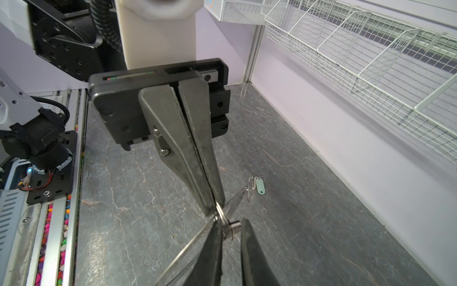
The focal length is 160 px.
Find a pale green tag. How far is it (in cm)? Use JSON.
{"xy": [260, 186], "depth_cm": 46.9}
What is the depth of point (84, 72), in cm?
15.5
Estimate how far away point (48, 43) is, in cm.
14.0
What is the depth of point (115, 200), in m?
0.379
